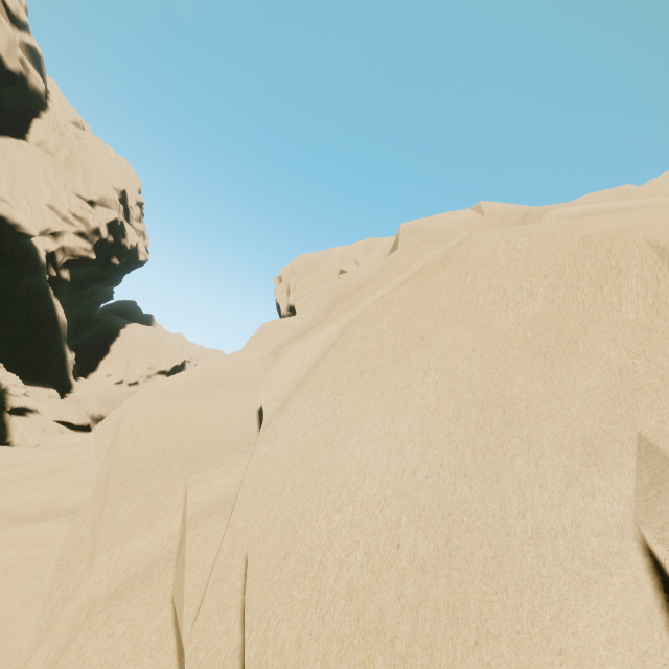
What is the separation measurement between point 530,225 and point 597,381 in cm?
160

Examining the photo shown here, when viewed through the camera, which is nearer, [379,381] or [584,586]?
[584,586]

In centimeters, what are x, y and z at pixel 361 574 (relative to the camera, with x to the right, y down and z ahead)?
(11, 95, 132)

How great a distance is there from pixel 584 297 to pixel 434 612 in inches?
74.3

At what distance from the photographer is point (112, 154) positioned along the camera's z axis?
203 feet

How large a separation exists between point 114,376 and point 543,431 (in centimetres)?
5742

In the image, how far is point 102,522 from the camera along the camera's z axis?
2467 millimetres

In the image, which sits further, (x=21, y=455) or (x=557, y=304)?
(x=21, y=455)

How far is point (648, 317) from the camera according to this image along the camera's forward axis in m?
1.88

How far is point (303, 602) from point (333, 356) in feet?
4.61

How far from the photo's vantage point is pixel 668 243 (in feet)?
6.57

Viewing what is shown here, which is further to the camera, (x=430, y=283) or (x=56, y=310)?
(x=56, y=310)

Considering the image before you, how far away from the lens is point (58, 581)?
242 cm

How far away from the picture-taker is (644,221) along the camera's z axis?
240 centimetres

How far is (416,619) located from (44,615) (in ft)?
8.74

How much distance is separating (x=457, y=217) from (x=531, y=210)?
116 centimetres

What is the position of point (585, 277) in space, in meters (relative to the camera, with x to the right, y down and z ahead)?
(1.57, -0.36, 2.09)

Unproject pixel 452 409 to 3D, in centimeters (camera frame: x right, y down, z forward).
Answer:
(59, 38, 169)

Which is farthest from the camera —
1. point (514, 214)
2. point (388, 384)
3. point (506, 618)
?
point (514, 214)

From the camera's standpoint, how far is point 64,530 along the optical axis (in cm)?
435

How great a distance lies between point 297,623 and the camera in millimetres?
1257

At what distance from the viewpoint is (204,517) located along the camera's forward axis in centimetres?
215

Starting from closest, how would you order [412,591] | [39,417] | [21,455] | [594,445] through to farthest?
[412,591], [594,445], [21,455], [39,417]
